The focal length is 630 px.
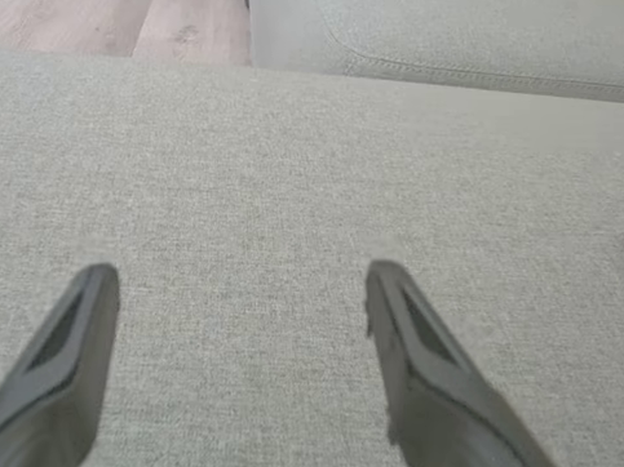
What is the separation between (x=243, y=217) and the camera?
10.83 inches

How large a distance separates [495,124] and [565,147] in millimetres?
43

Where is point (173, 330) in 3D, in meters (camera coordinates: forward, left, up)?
(0.218, 0.048, -0.034)

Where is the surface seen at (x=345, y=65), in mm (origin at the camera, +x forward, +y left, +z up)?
(643, -33, 170)

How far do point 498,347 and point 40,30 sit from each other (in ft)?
4.886

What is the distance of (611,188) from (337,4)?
1.539 ft

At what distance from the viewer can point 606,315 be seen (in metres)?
0.262

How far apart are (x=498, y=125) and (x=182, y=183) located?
0.209 metres

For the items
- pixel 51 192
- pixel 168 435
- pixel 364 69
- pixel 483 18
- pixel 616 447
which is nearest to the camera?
pixel 168 435

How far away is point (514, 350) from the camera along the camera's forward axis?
23.9 centimetres

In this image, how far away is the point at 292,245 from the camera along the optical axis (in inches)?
10.39

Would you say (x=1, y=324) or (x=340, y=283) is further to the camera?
(x=340, y=283)

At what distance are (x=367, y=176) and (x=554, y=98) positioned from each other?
0.750 feet

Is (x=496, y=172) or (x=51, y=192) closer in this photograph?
(x=51, y=192)

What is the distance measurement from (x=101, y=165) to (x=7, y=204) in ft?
0.163

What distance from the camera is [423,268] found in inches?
10.51

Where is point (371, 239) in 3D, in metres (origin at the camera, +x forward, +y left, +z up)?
(0.277, -0.025, -0.002)

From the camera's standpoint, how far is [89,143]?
0.307 m

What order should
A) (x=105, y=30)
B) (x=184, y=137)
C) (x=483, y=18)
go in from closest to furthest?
(x=184, y=137)
(x=483, y=18)
(x=105, y=30)

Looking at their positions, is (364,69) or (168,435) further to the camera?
(364,69)

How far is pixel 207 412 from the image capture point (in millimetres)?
195

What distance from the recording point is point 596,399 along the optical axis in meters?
0.228

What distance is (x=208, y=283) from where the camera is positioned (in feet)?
0.781
